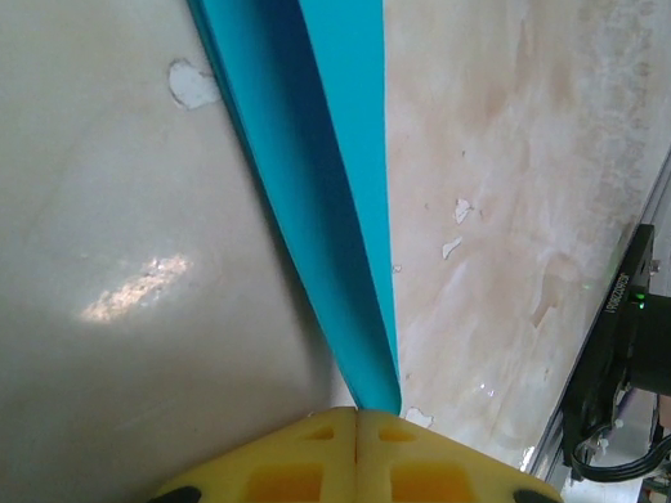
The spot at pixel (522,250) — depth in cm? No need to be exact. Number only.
17
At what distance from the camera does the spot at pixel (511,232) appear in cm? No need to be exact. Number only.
16
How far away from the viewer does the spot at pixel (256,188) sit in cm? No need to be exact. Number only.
8
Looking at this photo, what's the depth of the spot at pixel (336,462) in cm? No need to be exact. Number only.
7
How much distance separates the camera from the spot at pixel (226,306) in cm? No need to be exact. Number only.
7
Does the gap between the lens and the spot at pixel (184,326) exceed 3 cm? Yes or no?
yes
